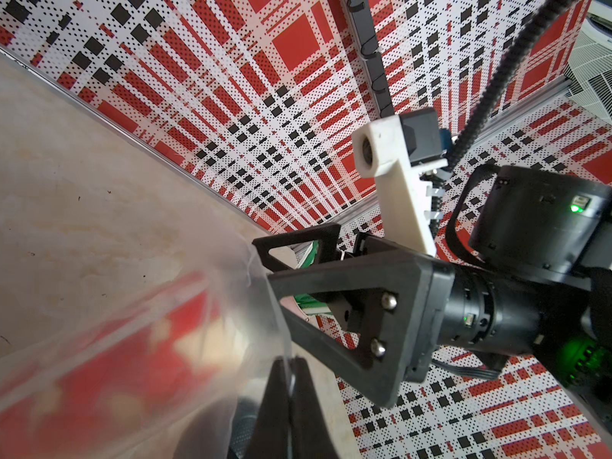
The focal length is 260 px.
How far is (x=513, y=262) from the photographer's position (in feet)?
0.571

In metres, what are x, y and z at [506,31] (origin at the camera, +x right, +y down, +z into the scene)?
(0.439, -0.410, 0.599)

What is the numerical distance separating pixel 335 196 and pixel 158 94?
57.4 centimetres

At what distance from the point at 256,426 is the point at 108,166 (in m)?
0.458

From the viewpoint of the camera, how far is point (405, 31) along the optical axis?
524 millimetres

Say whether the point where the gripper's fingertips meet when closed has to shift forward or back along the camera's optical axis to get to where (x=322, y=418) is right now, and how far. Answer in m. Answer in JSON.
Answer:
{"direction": "back", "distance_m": 0.027}

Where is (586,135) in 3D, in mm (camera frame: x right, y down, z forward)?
(735, -232, 731)

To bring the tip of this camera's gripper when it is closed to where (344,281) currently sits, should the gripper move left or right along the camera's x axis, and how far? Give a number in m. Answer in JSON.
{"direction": "right", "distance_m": 0.025}

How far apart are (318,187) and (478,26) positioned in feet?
1.627

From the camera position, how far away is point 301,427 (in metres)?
0.064

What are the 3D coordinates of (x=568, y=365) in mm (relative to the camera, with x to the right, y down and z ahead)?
(164, 80, 175)

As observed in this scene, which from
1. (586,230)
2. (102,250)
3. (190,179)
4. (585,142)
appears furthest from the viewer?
(585,142)

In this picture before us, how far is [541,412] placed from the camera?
0.598m

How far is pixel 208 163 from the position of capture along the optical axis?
0.631 metres

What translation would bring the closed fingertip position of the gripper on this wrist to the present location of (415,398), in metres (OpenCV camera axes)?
(0.289, 0.362, 0.601)

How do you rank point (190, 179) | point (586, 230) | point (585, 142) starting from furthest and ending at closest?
point (585, 142), point (190, 179), point (586, 230)

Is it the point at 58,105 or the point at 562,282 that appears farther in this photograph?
the point at 58,105

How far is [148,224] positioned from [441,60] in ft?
2.254

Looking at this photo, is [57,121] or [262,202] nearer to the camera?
[57,121]

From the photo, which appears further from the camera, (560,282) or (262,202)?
(262,202)

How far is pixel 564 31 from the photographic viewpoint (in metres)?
0.659

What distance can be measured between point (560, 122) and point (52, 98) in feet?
3.801

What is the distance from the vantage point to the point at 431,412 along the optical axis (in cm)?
67.4

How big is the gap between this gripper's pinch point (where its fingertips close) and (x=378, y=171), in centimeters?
11.8

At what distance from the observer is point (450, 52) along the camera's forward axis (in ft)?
1.942

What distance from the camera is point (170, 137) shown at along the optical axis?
54.5cm

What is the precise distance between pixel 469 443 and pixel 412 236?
2.370 feet
